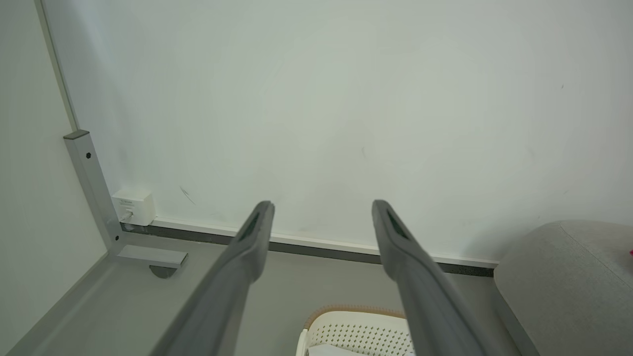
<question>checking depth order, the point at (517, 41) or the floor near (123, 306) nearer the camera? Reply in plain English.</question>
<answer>That would be the point at (517, 41).</answer>
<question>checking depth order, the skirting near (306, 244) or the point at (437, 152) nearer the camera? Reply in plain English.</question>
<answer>That would be the point at (437, 152).</answer>
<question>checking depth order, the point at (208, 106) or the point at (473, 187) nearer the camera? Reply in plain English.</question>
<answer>That would be the point at (208, 106).</answer>
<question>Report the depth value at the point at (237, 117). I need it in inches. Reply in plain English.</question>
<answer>It's 22.5 inches away.</answer>
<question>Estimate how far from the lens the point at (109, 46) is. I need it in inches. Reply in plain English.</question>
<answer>Its depth is about 19.7 inches.</answer>
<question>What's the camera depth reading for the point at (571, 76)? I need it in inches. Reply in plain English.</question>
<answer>Approximately 19.6 inches.</answer>
